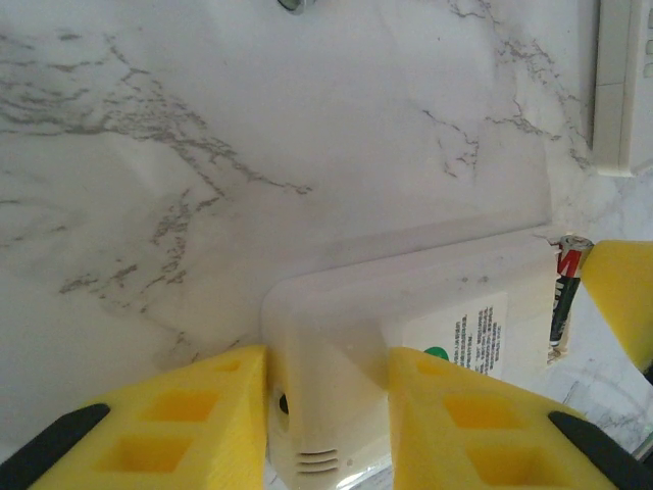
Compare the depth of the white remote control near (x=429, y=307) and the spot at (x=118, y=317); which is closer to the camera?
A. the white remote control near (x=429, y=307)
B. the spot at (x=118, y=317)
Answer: B
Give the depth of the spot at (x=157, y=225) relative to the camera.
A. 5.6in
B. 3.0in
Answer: B
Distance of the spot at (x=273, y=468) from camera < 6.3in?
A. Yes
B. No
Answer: A
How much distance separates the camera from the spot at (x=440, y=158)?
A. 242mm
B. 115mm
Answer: B
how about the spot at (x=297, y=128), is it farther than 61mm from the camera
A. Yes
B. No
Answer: A
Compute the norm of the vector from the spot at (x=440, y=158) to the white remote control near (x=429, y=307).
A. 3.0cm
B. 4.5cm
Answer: B
